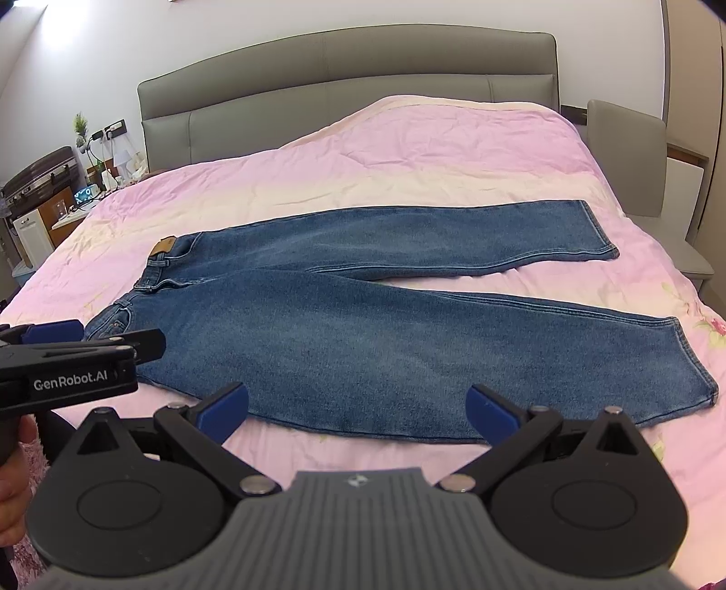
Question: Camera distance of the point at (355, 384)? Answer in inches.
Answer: ~14.1 in.

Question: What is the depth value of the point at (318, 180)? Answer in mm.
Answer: ~775 mm.

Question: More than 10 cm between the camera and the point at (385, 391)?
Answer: Yes.

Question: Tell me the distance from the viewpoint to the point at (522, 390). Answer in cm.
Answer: ~33.5 cm.

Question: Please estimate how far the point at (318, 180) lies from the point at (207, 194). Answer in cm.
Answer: ~31.1 cm.

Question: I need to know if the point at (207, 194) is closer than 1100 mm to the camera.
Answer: Yes.

